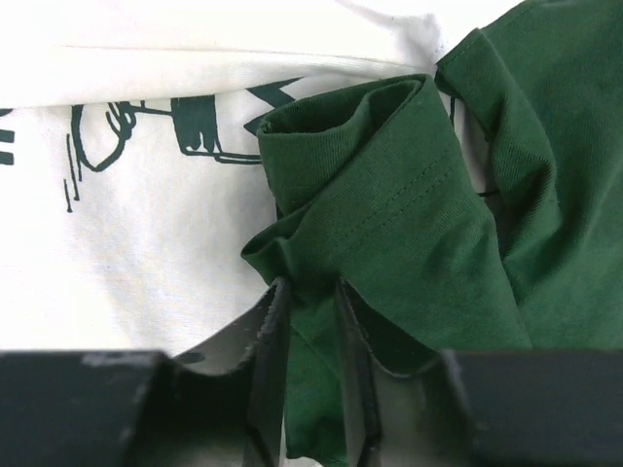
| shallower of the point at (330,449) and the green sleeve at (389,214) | The green sleeve at (389,214). |
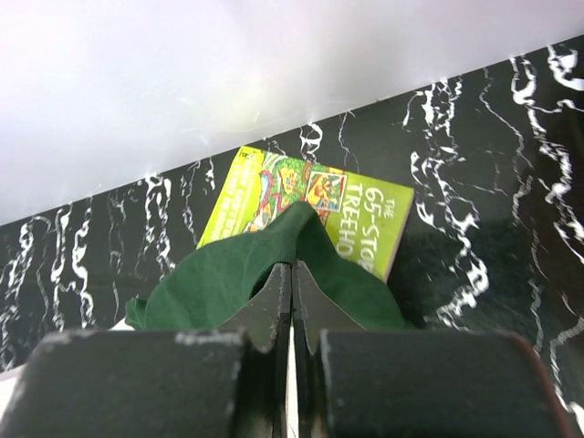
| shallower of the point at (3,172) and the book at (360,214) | The book at (360,214). |
